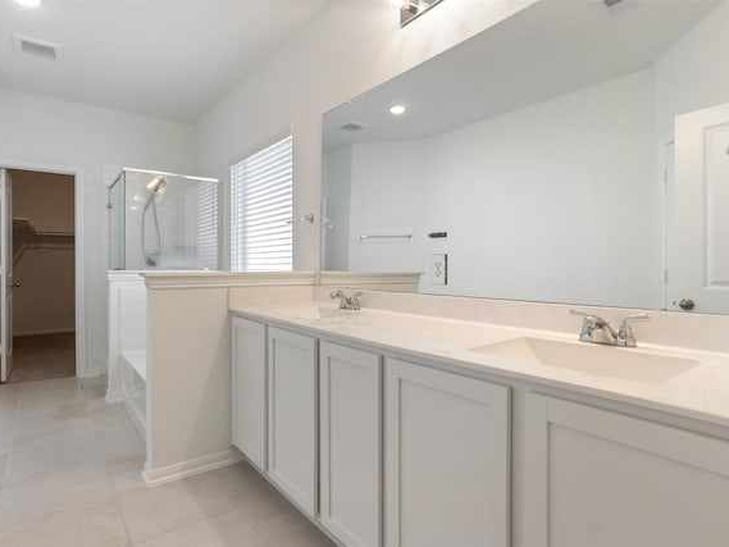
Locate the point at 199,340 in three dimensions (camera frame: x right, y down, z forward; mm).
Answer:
(-838, 337, 2067)

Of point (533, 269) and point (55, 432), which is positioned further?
point (55, 432)

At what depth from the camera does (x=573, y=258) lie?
53.5 inches

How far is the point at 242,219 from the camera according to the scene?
3.58m

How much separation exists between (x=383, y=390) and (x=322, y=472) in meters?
0.48

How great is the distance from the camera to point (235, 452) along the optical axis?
7.21 feet

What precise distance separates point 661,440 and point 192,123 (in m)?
4.83

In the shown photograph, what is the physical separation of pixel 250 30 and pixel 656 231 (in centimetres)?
262

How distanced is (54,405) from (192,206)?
1.92 m

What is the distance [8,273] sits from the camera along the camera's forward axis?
12.2 feet

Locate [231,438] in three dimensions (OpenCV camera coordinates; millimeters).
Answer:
(-709, 877, 2173)

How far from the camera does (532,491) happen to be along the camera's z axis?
88 centimetres

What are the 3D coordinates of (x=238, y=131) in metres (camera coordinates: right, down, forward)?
(-1.08, -1.22, 3.50)

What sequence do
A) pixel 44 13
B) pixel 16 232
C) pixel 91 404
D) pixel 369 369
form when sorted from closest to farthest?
pixel 369 369
pixel 44 13
pixel 91 404
pixel 16 232

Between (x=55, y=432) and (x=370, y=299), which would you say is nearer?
(x=370, y=299)

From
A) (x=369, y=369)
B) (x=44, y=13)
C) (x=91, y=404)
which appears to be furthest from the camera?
(x=91, y=404)

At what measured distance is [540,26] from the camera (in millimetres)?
1406

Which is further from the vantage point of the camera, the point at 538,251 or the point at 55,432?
the point at 55,432

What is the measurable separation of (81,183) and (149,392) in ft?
9.47

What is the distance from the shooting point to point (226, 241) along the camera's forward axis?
3820mm

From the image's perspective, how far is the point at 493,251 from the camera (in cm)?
159

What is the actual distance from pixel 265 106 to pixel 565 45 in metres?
2.28

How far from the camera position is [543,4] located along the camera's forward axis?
138cm
